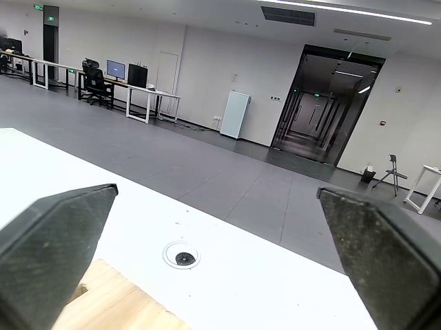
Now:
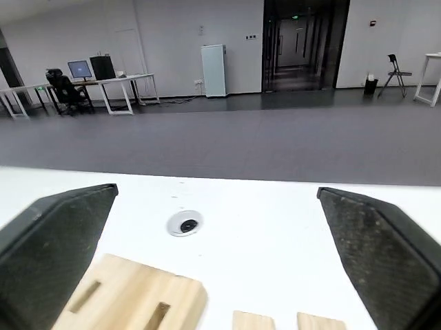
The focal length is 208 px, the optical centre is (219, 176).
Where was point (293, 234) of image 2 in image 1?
[285, 303]
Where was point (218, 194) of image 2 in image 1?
[219, 236]
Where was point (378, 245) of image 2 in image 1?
on the gripper
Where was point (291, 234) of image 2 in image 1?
[283, 302]
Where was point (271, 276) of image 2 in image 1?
out of view
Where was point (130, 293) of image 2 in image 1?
[117, 314]
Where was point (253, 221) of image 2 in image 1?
[248, 275]
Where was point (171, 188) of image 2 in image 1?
[175, 213]
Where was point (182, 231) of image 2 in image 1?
[178, 263]
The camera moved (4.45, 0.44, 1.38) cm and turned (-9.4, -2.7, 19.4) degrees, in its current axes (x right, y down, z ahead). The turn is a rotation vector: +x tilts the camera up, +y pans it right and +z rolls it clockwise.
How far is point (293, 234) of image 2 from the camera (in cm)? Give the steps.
Match in image 1: (285, 303)
Lens distortion: small
Corrected for the turn = (285, 303) rotated by (9.4, 2.7, -19.4) degrees = (322, 234)
Shift in x = 322 - 293 = 29 px
Pixels from centre = 322 - 219 = 103 px
Depth = (focal length · move right - pixels from centre · move ahead) / shift = (208 · 4.45 - 103 · 1.38) / 29 = (925.6 - 142.14) / 29 = 783.46 / 29 = 27.0 cm
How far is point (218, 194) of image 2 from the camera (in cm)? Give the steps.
Match in image 1: (219, 236)
Lens distortion: small
Corrected for the turn = (219, 236) rotated by (9.4, 2.7, -19.4) degrees = (242, 196)
Shift in x = 242 - 218 = 24 px
Pixels from centre = 242 - 219 = 23 px
Depth = (focal length · move right - pixels from centre · move ahead) / shift = (208 · 4.45 - 23 · 1.38) / 24 = (925.6 - 31.74) / 24 = 893.86 / 24 = 37.2 cm
